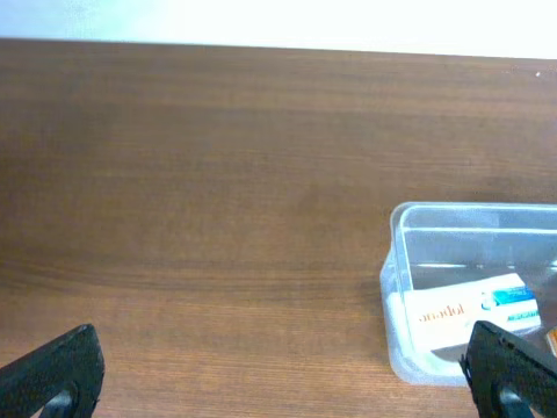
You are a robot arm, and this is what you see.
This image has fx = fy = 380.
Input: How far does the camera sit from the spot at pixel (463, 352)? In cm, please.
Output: Estimated at 33.2 centimeters.
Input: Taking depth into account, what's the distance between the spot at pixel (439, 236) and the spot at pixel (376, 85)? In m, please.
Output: Roughly 0.286 meters in a straight line.
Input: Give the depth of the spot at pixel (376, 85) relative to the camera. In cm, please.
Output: I'd say 54.8 centimeters.
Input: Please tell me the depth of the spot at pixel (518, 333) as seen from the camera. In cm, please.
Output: The depth is 32.7 centimeters.
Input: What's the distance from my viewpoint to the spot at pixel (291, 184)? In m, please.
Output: Depth: 0.443 meters.
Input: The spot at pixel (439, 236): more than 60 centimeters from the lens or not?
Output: no
